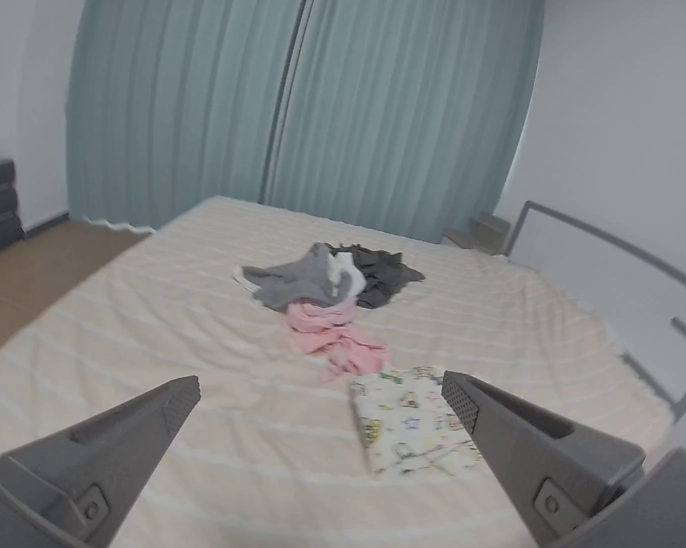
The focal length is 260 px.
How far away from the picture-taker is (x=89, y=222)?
56.50 inches

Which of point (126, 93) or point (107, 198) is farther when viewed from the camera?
point (107, 198)

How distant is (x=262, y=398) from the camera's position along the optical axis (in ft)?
1.305

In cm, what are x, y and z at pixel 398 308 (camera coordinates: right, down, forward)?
(16.7, 10.6, 78.0)

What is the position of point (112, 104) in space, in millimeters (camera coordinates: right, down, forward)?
(-1515, -1106, 1085)

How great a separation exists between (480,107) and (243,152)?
165.2 centimetres

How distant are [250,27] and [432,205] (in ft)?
5.497

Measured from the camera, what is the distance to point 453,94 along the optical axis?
4.664 ft

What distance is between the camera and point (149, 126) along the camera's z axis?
1.223m

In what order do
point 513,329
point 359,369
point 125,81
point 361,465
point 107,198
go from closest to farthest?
point 361,465 → point 359,369 → point 513,329 → point 125,81 → point 107,198

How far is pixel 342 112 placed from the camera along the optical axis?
55.08 inches

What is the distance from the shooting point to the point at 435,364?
58.7 centimetres

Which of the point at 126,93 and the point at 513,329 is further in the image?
the point at 126,93

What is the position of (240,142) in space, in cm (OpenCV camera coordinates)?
(-62.4, -80.5, 138.7)

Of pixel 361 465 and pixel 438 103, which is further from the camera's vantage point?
pixel 438 103

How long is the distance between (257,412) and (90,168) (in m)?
2.111

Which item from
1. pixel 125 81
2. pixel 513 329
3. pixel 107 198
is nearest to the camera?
pixel 513 329

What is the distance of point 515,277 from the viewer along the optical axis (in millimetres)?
1170

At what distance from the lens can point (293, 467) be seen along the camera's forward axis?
0.310 meters

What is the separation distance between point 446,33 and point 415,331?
1849 millimetres

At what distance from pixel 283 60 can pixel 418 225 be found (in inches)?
55.84

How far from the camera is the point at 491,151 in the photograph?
166.8cm

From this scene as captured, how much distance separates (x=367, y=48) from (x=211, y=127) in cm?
107.8
